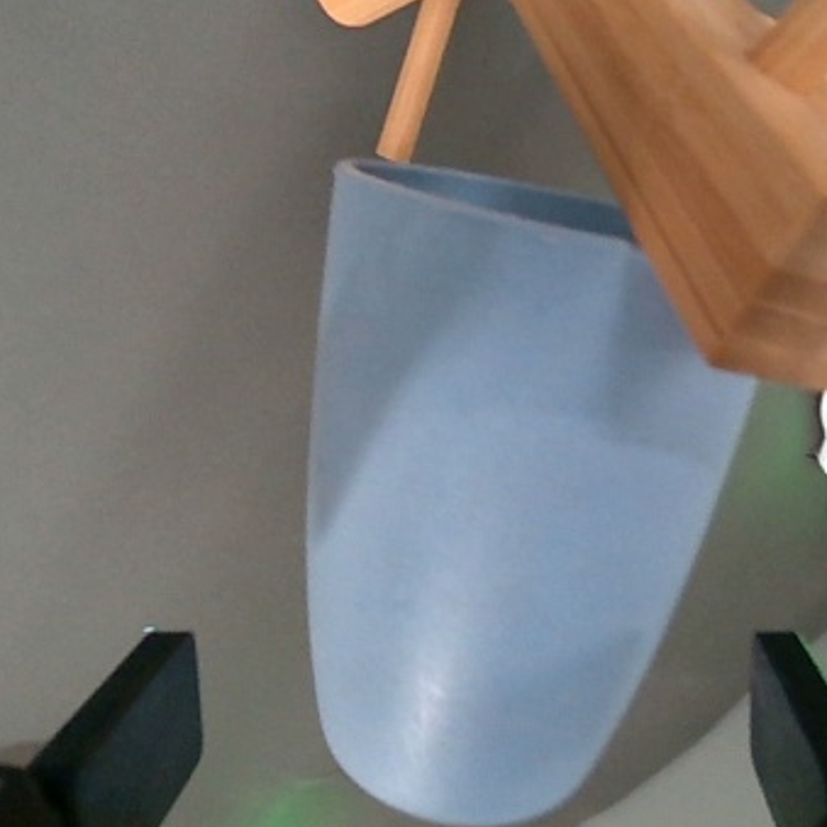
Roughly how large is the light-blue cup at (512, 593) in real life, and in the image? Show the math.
True span ≈ 11.2 cm
Edges: (489, 826), (552, 192)
Apparent span = √((552 − 489)² + (826 − 192)²) = 637 px
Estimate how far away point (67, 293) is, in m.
0.472
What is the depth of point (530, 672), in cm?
15.0
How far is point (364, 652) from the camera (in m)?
0.157
